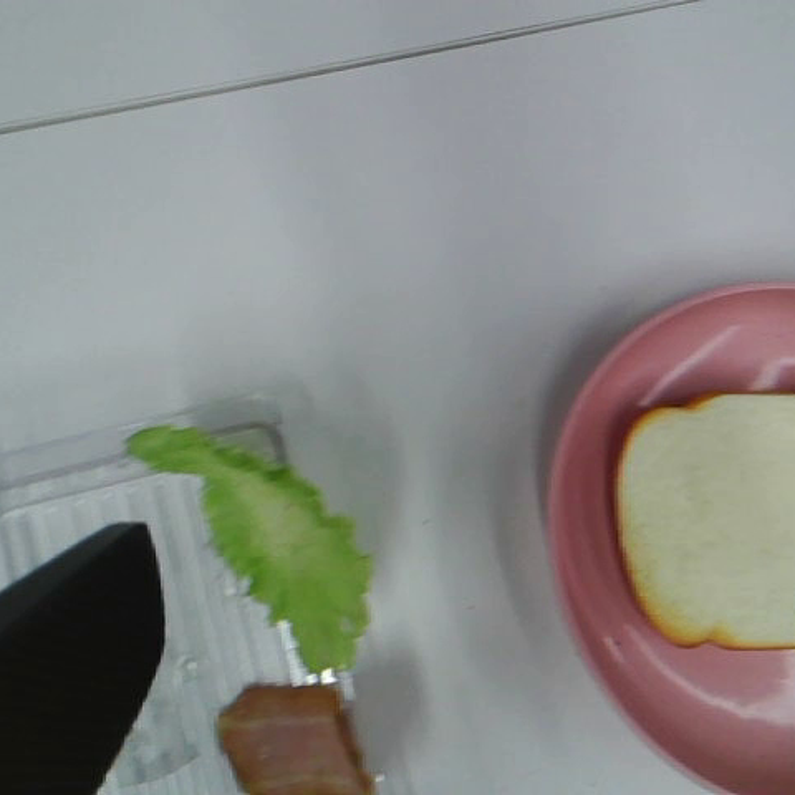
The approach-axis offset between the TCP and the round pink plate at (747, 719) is 16 cm.
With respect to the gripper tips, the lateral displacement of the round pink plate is 11 cm right.
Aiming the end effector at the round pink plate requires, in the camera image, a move down.
